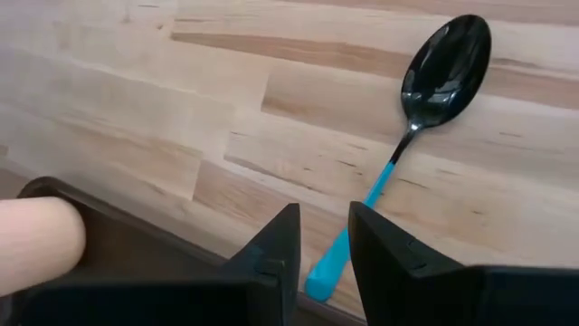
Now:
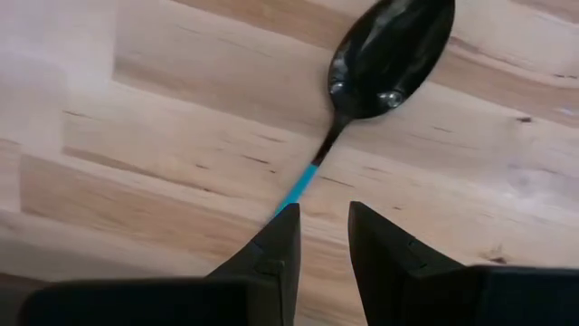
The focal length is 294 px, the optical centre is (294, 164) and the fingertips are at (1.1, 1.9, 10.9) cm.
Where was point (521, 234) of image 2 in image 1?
out of view
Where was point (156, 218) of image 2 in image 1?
[270, 210]
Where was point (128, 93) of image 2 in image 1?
[268, 118]
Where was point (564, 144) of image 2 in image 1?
out of view
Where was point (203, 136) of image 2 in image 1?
[310, 146]
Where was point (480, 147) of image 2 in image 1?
[562, 151]
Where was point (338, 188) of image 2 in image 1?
[415, 189]
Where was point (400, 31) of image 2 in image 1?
[447, 49]
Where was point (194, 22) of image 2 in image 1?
[312, 72]
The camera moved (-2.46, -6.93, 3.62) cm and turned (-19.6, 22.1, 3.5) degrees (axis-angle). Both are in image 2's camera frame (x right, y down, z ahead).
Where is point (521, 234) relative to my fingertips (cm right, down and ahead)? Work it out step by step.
Match in image 1: out of view, so can't triangulate
Depth ≈ 17.8 cm
Right of the camera ≈ 13.9 cm
Down from the camera ≈ 4.3 cm
From the fingertips = (right, down, depth) - fingertips = (13.9, 4.3, 17.8) - (1.1, 1.9, 10.9) = (12.8, 2.4, 6.9) cm
Between the fingers? no
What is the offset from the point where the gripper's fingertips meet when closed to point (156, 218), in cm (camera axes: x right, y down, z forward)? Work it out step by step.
Match in image 1: (270, 210)
Lens distortion: small
Without the rotation = (270, 210) rotated by (19.6, -22.1, -3.5) degrees = (144, 112)
Parallax in y = 112 - 218 = -106 px
Pixels from centre = 112 - 164 = -52 px
Depth = (focal length · move down - pixels from centre · move ahead) / parallax = (294 · (-6.93) - (-52) · 3.62) / (-106) = (-2037.42 - (-188.24)) / (-106) = -1849.18 / (-106) = 17.4 cm
Right of the camera = (x - centre x) · depth / focal length = (156 - 294) · 17.4 / 294 = -8.2 cm
Down from the camera = (y - centre y) · depth / focal length = (218 - 164) · 17.4 / 294 = 3.2 cm
From the fingertips = (right, down, depth) - fingertips = (-8.2, 3.2, 17.4) - (1.1, 1.9, 10.9) = (-9.3, 1.3, 6.5) cm
Between the fingers? no
